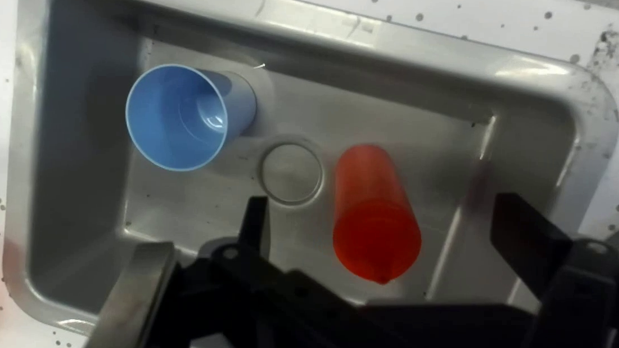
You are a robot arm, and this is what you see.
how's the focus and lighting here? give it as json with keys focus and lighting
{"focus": "a bit soft, with the gripper blurry", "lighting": "fairly even, with some shiny reflections on the metal"}
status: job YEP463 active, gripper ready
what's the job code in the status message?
it's YEP463
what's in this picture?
a blue cup and a red cylindrical object are lying in a grey metal sink, with parts of a dark gripper at the bottom of the view.
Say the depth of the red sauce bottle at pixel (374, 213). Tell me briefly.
Close to 148 mm.
